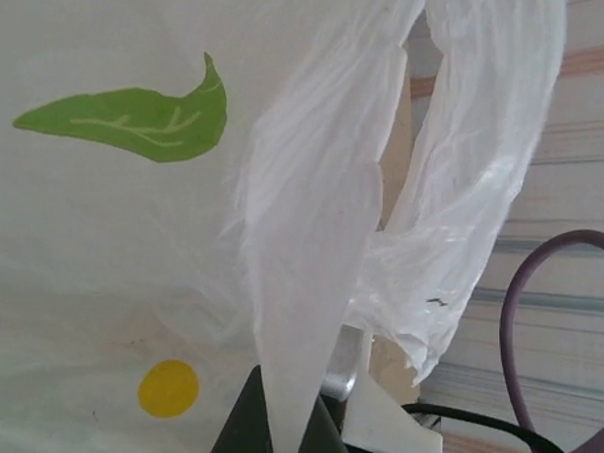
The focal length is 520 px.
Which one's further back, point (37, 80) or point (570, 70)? point (570, 70)
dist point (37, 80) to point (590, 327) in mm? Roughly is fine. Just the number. 668
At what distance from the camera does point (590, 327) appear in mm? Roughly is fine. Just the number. 660
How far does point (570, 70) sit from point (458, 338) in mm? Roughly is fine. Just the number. 383
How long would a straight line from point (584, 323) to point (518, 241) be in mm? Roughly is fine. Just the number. 125
